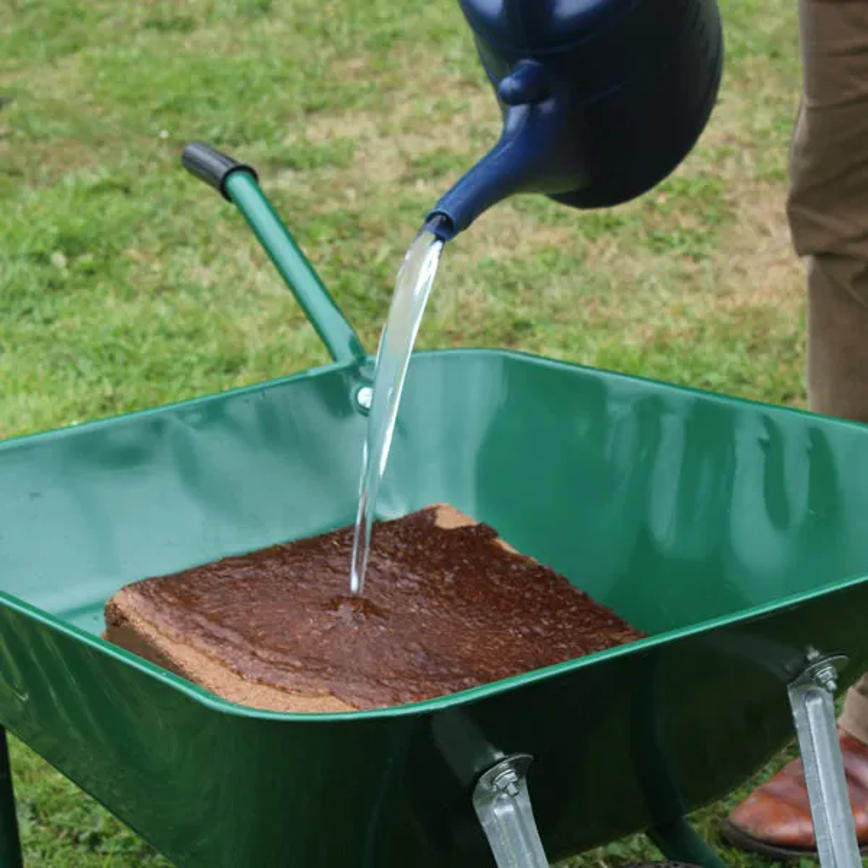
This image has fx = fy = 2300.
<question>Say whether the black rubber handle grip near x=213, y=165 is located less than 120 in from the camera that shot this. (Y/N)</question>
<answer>Y</answer>
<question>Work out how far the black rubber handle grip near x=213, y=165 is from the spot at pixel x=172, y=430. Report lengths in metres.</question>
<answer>It comes to 0.255 m.</answer>
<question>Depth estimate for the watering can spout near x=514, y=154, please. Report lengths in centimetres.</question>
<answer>I'd say 184.6 cm.</answer>
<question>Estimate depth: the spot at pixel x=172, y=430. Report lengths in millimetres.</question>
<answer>It's 2031 mm away.</answer>
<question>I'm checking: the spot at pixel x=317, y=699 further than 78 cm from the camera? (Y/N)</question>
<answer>Y</answer>
